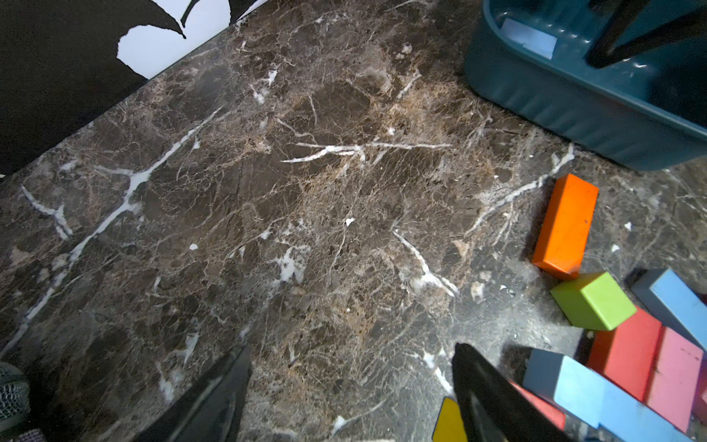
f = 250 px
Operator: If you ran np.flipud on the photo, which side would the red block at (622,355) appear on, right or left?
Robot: right
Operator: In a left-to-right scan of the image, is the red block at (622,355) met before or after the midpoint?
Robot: after
